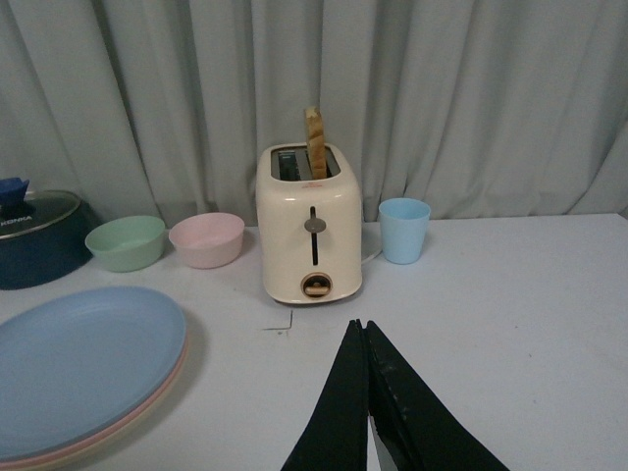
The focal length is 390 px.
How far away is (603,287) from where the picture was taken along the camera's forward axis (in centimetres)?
54.6

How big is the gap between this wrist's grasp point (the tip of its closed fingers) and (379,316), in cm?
41.2

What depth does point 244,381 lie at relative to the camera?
1.348ft

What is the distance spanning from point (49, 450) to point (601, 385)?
0.518m

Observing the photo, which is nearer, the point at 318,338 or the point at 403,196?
the point at 318,338

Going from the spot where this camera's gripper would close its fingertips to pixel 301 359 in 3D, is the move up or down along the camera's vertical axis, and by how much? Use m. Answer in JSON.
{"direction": "down", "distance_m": 0.110}

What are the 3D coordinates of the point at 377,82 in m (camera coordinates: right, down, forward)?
(0.095, -0.238, 0.587)

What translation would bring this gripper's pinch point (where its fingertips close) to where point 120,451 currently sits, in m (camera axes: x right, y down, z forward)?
(-0.181, 0.166, 0.245)

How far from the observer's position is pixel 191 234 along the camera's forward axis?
0.656 m

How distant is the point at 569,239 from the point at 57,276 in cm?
83.3

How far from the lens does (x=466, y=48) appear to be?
560mm

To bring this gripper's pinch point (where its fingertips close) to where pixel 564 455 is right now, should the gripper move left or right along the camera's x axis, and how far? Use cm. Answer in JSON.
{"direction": "right", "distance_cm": 20.9}

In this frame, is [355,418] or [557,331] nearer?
[355,418]

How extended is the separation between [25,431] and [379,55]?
24.14 inches

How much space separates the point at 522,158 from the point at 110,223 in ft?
2.304

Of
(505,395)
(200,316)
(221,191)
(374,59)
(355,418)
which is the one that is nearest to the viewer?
(355,418)

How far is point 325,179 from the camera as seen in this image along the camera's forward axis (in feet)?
1.654

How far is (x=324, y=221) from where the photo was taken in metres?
0.436

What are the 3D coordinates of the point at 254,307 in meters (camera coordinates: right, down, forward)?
(-0.079, 0.089, 0.519)

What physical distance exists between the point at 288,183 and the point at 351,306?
0.182 metres

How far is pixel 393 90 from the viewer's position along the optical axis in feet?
1.958

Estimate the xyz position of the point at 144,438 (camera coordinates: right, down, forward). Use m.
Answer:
(-0.156, 0.182, 0.356)

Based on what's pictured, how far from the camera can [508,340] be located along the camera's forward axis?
460 mm

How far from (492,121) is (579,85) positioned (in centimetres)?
13.4

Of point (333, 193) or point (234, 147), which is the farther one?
point (234, 147)

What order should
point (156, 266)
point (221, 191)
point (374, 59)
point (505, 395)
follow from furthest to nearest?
point (221, 191) > point (156, 266) > point (374, 59) > point (505, 395)

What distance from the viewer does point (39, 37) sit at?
52.1 cm
